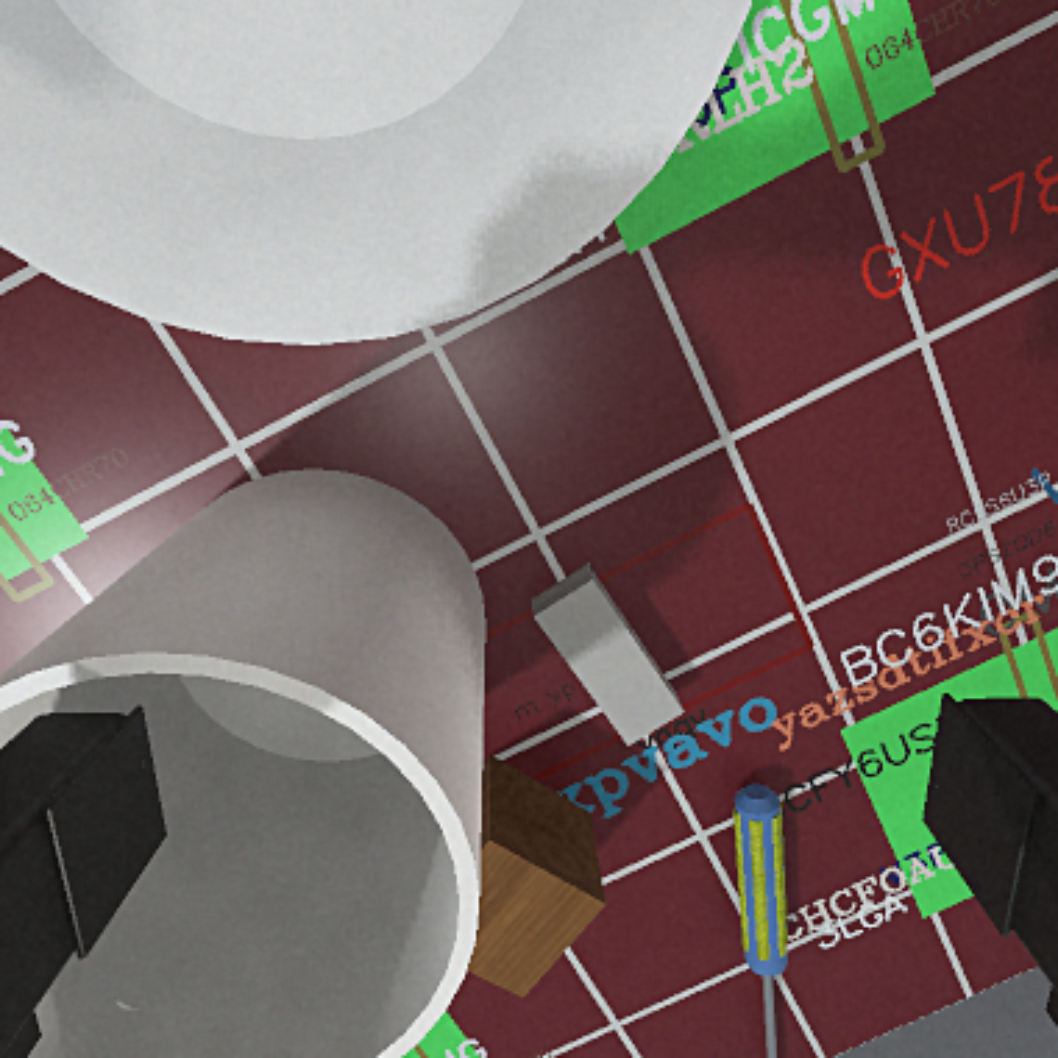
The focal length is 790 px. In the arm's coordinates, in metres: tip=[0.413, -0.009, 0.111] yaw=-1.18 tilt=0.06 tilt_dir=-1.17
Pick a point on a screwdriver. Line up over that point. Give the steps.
Screwdriver: at (761, 892)
Where the gripper would land: (521, 526)
Offset right in the image ≈ 0.070 m
Offset up in the image ≈ -0.112 m
Image right, in the arm's axes = (cos(yaw), sin(yaw)) = (cos(-1.18), sin(-1.18)) = (0.381, -0.925)
Image up, in the arm's axes = (-sin(yaw), cos(yaw)) = (0.925, 0.381)
Move = offset right × image right + offset up × image up = 0.070 × (0.381, -0.925) + (-0.112) × (0.925, 0.381) = (-0.077, -0.107) m
New position = tip + move = (0.413, -0.009) + (-0.077, -0.107) = (0.336, -0.116) m
Distance to move = √((-0.077)² + (-0.107)²) = 0.132 m
Lined up already (within 0.02 m)? 0.132 ≥ 0.02, so no
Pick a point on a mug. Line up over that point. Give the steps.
Mug: at (263, 786)
Where the gripper would land: (521, 526)
Offset right in the image ≈ -0.069 m
Offset up in the image ≈ -0.063 m
Image right, in the arm's axes = (cos(yaw), sin(yaw)) = (cos(-1.18), sin(-1.18)) = (0.381, -0.925)
Image up, in the arm's axes = (-sin(yaw), cos(yaw)) = (0.925, 0.381)
Move = offset right × image right + offset up × image up = -0.069 × (0.381, -0.925) + (-0.063) × (0.925, 0.381) = (-0.085, 0.040) m
New position = tip + move = (0.413, -0.009) + (-0.085, 0.040) = (0.328, 0.031) m
Distance to move = √((-0.085)² + 0.040²) = 0.094 m
Lined up already (within 0.02 m)? 0.094 ≥ 0.02, so no
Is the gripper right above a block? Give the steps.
Block: at (605, 655)
Where the gripper would land: (521, 526)
Offset right in the image ≈ 0.021 m
Offset up in the image ≈ -0.033 m
Image right, in the arm's axes = (cos(yaw), sin(yaw)) = (cos(-1.18), sin(-1.18)) = (0.381, -0.925)
Image up, in the arm's axes = (-sin(yaw), cos(yaw)) = (0.925, 0.381)
Move = offset right × image right + offset up × image up = 0.021 × (0.381, -0.925) + (-0.033) × (0.925, 0.381) = (-0.023, -0.032) m
New position = tip + move = (0.413, -0.009) + (-0.023, -0.032) = (0.390, -0.041) m
Distance to move = √((-0.023)² + (-0.032)²) = 0.039 m
Lined up (within 0.02 m)? 0.039 ≥ 0.02, so no
